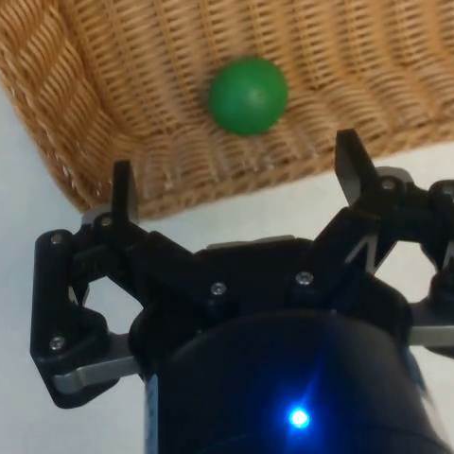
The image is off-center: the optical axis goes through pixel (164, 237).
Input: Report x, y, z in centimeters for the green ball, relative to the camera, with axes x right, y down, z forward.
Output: (4.6, -7.8, 30.8)
